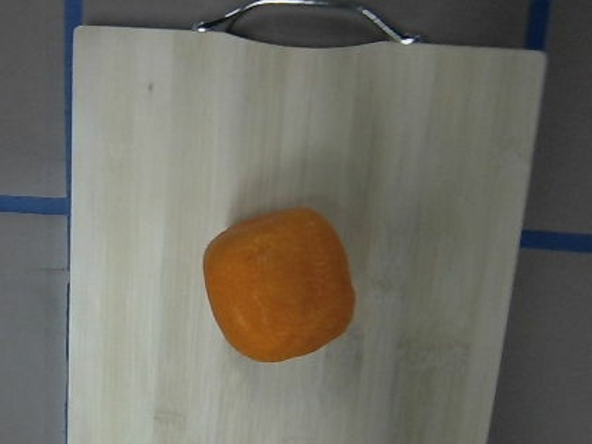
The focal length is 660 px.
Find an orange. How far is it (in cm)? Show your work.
Position in the image: (280, 290)
Endpoints: (260, 217), (299, 356)
Size in pixels = √((299 − 260)² + (356 − 217)²) = 144 px
True size ≈ 6.9 cm
Depth = focal length × true size / size in pixels = 660 × 6.9 / 144 = 31.6 cm
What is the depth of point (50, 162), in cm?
38.6
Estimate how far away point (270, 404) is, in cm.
38.8
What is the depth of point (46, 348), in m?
0.41
